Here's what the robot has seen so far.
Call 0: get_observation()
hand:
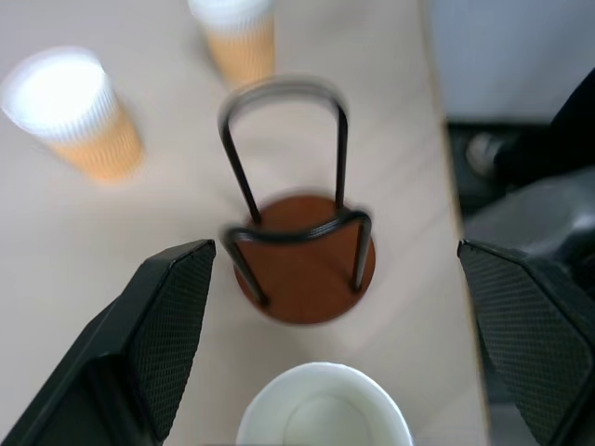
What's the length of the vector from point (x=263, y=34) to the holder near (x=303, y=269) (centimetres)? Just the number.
20
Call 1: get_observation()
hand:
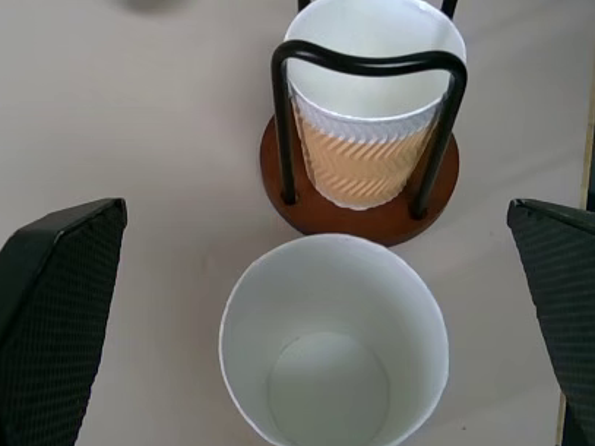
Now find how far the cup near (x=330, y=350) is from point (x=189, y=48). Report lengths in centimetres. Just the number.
20
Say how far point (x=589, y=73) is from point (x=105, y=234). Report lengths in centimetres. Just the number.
33
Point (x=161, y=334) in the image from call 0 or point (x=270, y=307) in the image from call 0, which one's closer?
point (x=161, y=334) in the image from call 0
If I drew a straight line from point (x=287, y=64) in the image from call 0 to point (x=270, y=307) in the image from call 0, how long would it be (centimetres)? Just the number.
24
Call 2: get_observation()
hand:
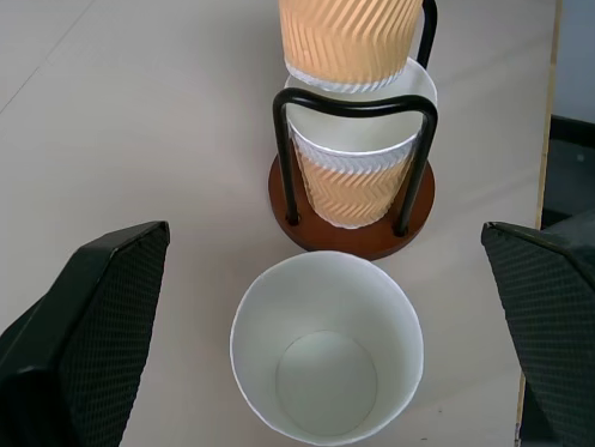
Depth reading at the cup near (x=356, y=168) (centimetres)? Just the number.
21
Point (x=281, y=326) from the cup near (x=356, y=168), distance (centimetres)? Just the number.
9
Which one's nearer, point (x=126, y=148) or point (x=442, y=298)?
point (x=442, y=298)
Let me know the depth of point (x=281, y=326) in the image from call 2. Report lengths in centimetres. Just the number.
24
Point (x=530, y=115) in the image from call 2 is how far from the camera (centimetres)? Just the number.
33
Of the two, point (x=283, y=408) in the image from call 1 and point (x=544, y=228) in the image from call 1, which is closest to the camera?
point (x=544, y=228) in the image from call 1
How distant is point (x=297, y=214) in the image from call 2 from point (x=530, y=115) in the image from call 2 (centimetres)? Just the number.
18
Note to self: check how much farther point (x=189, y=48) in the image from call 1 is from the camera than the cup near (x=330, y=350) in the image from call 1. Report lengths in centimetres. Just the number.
8
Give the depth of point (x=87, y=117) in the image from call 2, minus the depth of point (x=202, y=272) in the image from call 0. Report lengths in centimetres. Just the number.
25
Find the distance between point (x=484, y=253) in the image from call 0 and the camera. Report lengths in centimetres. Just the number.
9
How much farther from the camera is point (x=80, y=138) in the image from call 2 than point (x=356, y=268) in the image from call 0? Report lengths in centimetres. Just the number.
12
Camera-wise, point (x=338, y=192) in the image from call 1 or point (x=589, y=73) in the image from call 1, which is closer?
point (x=338, y=192) in the image from call 1
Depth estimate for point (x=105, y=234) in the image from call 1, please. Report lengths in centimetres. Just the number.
9
